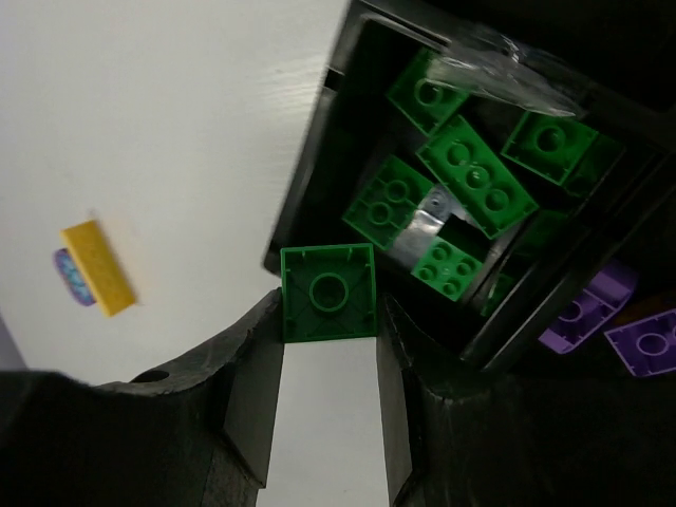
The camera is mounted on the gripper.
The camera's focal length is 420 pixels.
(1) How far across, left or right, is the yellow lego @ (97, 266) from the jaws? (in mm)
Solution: 239 mm to the left.
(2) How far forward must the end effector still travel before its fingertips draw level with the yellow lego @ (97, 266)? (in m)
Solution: 0.163 m.
